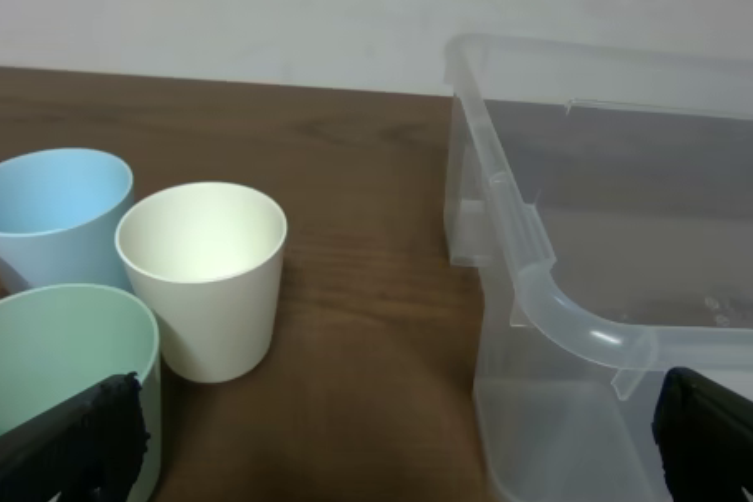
The gap between the jaw tips and the green cup near [63, 335] is about 18.5 cm.
The z-distance from the camera to the blue cup near [42, 206] is 29.5 cm.
